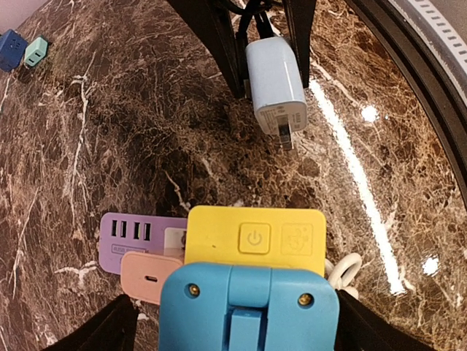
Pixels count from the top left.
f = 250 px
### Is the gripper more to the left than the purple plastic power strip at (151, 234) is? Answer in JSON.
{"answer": false}

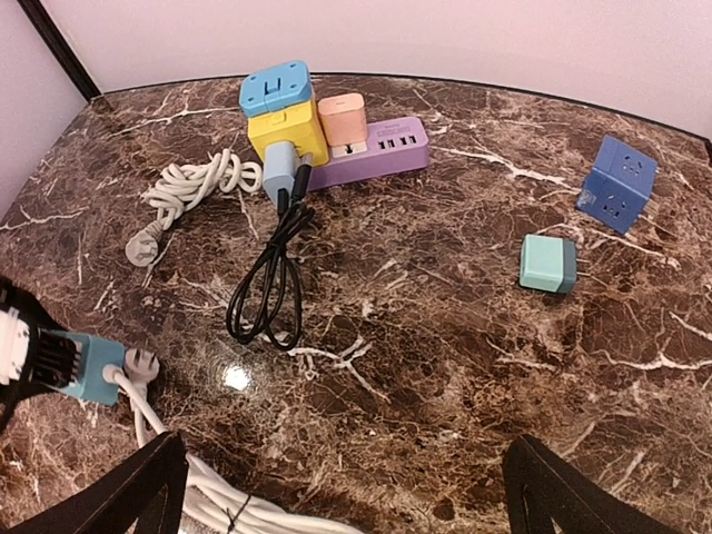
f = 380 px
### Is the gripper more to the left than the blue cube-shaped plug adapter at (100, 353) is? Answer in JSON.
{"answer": false}

